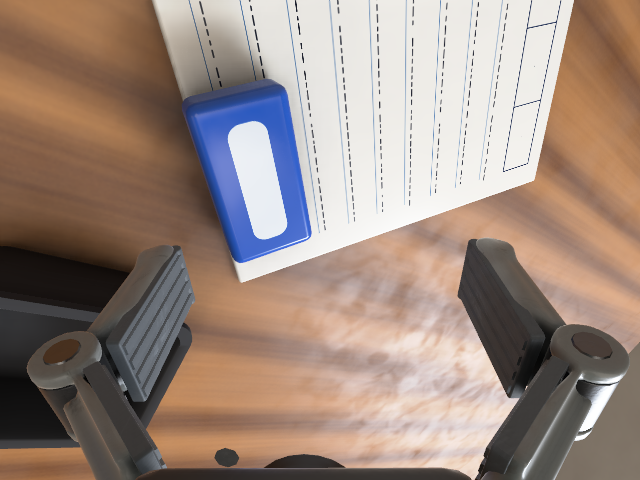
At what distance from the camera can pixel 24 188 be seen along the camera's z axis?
0.172m

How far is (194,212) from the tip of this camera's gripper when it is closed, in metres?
0.104

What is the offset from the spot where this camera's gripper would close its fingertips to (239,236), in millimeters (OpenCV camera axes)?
(-42, -12, 58)

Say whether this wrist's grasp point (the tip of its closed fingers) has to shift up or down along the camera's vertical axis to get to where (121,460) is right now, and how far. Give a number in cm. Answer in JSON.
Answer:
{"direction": "down", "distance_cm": 3.0}

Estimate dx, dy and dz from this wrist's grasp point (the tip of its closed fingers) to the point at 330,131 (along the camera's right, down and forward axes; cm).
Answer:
(0.4, -7.0, 7.6)

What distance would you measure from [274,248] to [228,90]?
0.267 ft

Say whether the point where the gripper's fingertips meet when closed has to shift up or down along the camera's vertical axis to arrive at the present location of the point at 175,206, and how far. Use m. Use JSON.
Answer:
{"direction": "up", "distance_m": 0.028}

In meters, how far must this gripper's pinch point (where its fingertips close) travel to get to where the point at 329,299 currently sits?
0.150

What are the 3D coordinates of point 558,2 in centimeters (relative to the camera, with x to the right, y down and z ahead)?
(14.3, -14.2, 22.9)

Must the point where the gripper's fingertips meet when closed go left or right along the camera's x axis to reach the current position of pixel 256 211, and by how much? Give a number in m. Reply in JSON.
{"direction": "left", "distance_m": 0.033}

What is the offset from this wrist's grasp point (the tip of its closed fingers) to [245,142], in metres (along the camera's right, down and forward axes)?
(-0.035, -0.054, 0.036)

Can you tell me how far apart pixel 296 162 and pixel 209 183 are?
4.3 centimetres

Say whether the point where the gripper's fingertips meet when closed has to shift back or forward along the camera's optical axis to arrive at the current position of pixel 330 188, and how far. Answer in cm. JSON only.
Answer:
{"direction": "forward", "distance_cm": 9.4}

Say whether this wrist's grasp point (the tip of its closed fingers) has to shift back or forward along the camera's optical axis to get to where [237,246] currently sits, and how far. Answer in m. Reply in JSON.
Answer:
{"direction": "forward", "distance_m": 0.061}

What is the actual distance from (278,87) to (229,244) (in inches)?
3.17

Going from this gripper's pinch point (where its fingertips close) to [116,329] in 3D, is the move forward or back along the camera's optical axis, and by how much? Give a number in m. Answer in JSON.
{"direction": "back", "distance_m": 0.038}

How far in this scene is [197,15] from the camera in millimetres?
162

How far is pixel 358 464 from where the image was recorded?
16.85 inches

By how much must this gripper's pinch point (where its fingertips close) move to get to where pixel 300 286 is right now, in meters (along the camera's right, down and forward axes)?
(-0.015, 0.022, 0.129)

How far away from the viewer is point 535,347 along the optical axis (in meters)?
0.092
